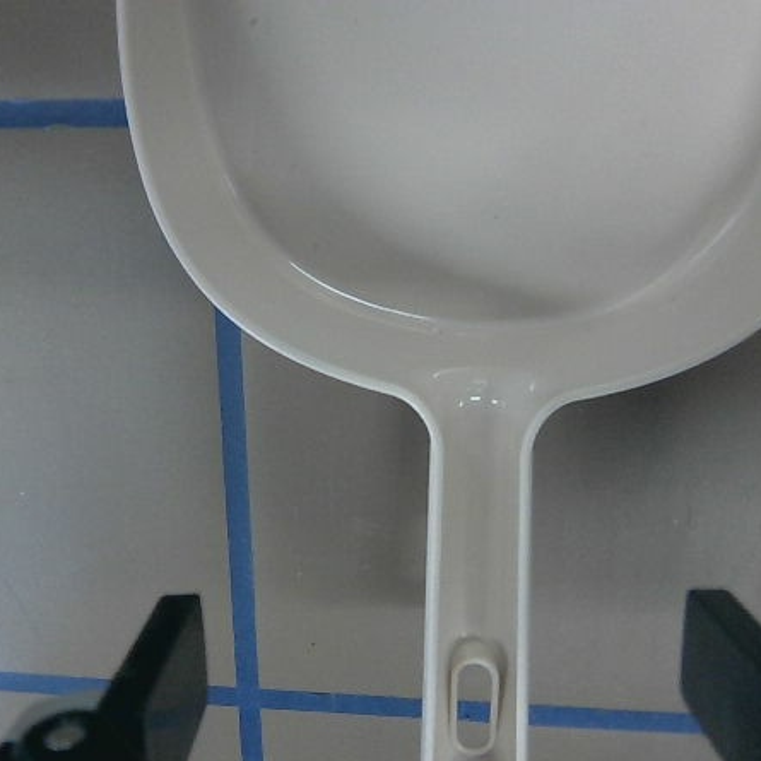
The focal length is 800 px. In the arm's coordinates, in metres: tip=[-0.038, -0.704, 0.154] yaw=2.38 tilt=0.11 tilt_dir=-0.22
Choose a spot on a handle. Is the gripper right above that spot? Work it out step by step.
Handle: pixel (483, 431)
Where the gripper would land: (458, 450)
Error right in the image ≈ 0.008 m
Error up in the image ≈ 0.005 m
Image right, in the arm's axes = (cos(yaw), sin(yaw)) = (cos(2.38), sin(2.38)) = (-0.724, 0.690)
Image up, in the arm's axes = (-sin(yaw), cos(yaw)) = (-0.690, -0.724)
Move = error right * image right + error up * image up = 0.008 * (-0.724, 0.690) + 0.005 * (-0.690, -0.724) = (-0.009, 0.002) m
Goal = tip + move = (-0.038, -0.704) + (-0.009, 0.002) = (-0.047, -0.702) m
Length of the move = sqrt((-0.009)^2 + 0.002^2) = 0.009 m
Lined up (within 0.02 m)? 0.009 < 0.02, so yes
